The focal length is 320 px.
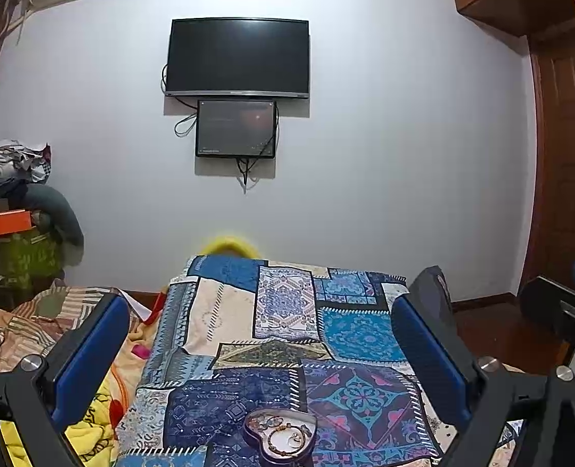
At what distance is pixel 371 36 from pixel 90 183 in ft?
5.891

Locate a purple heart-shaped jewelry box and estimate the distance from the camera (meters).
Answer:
(281, 439), 0.351 meters

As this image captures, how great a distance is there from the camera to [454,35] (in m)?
1.522

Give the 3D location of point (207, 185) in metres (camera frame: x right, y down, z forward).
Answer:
(-0.413, -0.244, 1.576)

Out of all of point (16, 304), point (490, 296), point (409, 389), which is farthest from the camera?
point (490, 296)

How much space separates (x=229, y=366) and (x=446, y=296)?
4.996 ft

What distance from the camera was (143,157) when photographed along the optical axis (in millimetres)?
1501

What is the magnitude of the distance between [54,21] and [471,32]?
2756 millimetres

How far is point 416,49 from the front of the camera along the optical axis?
1.522 m

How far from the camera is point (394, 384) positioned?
0.489m

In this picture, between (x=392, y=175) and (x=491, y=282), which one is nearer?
(x=392, y=175)

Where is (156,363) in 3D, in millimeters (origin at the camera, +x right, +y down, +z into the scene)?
(-253, 264, 548)

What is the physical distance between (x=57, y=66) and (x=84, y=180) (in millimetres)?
752

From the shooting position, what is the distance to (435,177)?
1.699 m

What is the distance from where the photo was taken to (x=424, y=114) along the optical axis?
63.35 inches

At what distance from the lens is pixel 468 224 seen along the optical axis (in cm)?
179.8

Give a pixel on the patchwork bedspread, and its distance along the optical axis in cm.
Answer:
[342,328], 81.6 cm

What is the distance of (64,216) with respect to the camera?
1.358 m

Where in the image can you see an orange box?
(6, 223)

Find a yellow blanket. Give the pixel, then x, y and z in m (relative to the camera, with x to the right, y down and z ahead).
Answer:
(80,435), at (-0.329, 0.350, 0.358)
